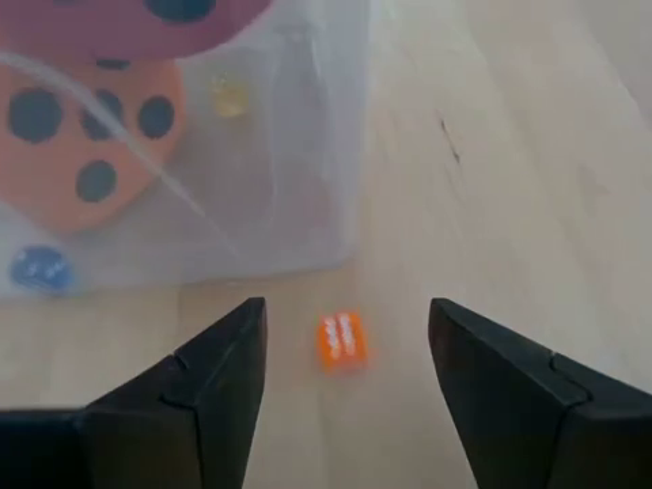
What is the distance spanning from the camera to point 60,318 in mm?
163

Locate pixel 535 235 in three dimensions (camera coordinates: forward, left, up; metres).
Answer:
(0.158, -0.074, 0.003)

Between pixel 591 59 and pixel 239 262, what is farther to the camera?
pixel 591 59

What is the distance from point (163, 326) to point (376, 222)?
87mm

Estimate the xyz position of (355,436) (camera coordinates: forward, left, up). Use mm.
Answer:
(134, -9, -58)

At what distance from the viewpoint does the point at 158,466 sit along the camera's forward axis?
0.154ft

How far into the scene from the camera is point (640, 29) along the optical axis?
0.644 ft

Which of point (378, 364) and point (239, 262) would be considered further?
point (239, 262)

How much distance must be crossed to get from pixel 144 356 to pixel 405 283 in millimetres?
94

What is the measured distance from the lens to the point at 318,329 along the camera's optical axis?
150 mm

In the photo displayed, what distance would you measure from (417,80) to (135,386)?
0.583 ft

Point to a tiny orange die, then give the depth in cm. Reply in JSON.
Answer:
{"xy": [341, 338], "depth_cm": 14.6}

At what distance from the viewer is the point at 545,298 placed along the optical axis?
14.8 centimetres

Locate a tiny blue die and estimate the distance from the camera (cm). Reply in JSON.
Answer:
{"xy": [40, 269], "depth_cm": 17.5}

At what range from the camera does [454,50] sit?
204 millimetres

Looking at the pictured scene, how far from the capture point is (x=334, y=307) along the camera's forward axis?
15.4 cm

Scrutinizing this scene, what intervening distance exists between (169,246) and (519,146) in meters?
0.14

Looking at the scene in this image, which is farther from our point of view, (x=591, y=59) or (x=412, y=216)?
(x=591, y=59)

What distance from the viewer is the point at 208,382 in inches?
2.55
